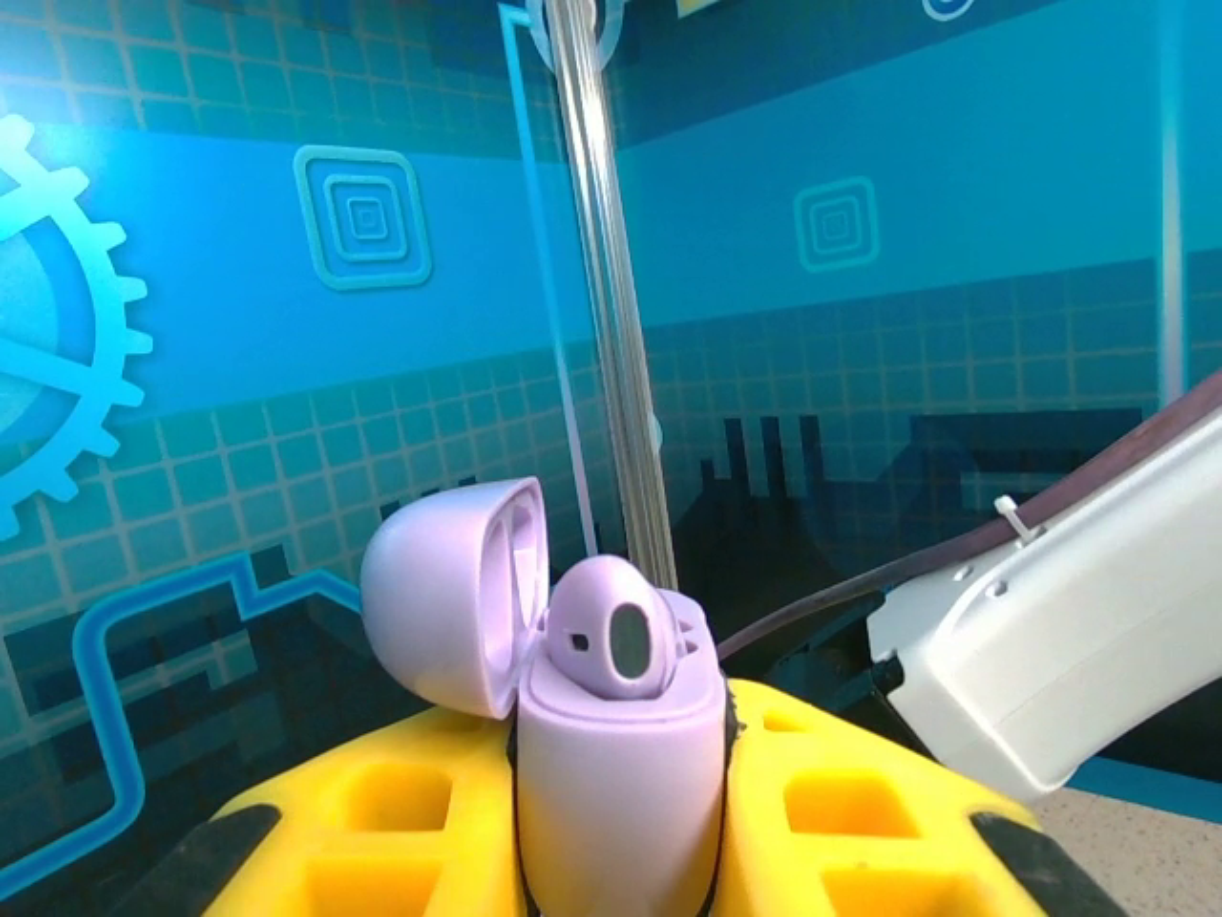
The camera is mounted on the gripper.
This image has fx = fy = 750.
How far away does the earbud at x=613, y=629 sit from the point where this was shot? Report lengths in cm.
7.2
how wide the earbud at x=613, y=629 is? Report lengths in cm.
1.5
